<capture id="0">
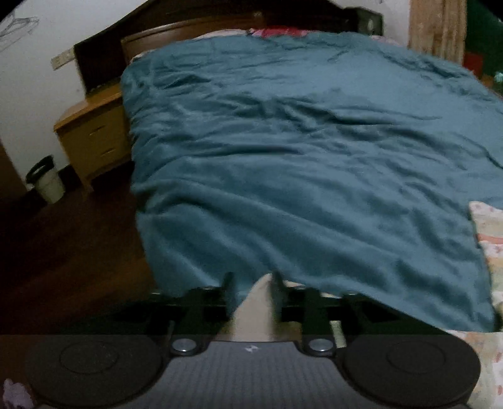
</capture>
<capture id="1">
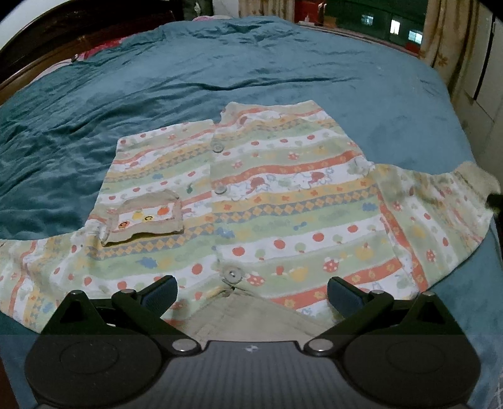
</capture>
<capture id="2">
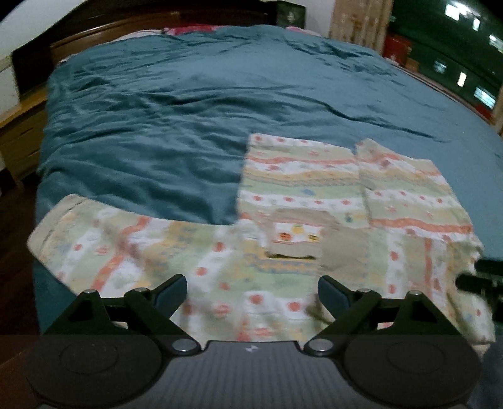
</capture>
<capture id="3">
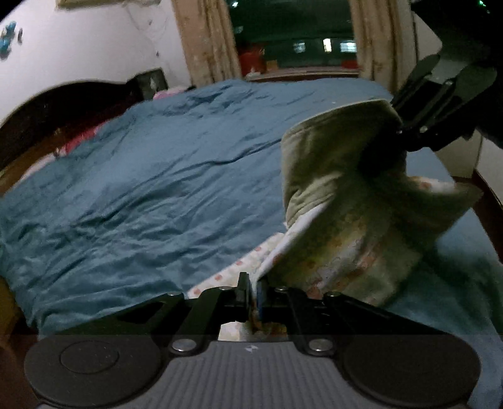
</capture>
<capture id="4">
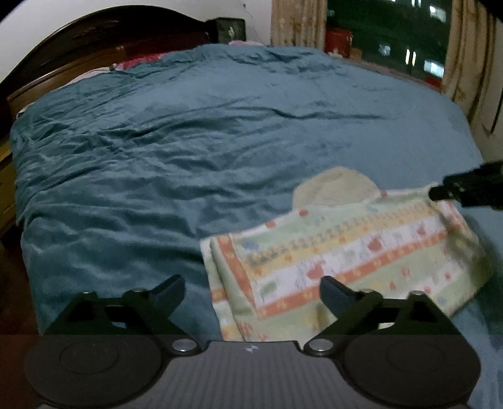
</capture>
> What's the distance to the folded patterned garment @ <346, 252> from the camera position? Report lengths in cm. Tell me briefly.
About 19.9 centimeters.
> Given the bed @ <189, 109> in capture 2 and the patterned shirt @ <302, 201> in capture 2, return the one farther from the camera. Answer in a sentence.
My answer is the bed.
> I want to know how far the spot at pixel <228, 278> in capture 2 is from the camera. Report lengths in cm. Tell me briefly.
Somewhere near 17.0 centimeters.
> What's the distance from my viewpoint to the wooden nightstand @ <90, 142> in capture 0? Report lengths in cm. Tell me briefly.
Depth: 98.4 centimeters.
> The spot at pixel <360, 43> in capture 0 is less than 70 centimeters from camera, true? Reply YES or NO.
NO
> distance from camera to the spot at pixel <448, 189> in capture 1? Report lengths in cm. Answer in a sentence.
It's 22.9 centimeters away.
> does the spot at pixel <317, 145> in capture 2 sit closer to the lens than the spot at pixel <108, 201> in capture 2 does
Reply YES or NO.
NO
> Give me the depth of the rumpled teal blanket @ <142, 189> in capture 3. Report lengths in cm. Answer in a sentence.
The camera is 55.5 centimeters from the rumpled teal blanket @ <142, 189> in capture 3.
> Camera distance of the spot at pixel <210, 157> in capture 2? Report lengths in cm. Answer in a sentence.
I'd estimate 31.6 centimeters.
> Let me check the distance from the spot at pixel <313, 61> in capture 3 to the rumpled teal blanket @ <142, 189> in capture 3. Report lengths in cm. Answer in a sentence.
I'd say 278.4 centimeters.
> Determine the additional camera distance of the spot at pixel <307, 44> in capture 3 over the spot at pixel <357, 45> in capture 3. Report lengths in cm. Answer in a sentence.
The spot at pixel <307, 44> in capture 3 is farther by 75.4 centimeters.
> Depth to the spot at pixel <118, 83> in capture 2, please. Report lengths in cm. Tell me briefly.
Looks like 59.0 centimeters.
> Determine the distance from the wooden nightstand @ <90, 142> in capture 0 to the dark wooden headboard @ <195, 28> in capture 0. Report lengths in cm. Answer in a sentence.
The distance is about 91.3 centimeters.
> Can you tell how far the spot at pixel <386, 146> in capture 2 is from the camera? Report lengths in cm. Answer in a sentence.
It's about 36.0 centimeters away.
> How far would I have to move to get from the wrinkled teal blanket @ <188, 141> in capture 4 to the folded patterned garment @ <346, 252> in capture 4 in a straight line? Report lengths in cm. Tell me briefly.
Around 34.8 centimeters, point to point.
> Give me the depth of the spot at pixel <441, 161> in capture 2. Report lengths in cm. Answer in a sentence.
I'd say 35.5 centimeters.
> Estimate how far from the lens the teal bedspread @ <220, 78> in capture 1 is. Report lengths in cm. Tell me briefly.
Somewhere near 47.8 centimeters.
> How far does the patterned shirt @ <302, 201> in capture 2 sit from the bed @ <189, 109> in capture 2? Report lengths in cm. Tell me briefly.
Just about 32.4 centimeters.
